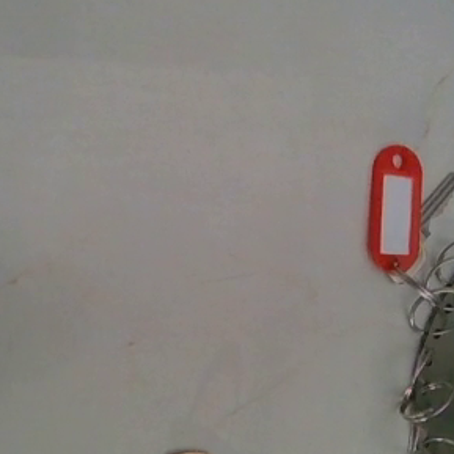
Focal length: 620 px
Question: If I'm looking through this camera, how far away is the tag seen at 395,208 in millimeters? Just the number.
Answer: 233

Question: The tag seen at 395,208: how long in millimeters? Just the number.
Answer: 47

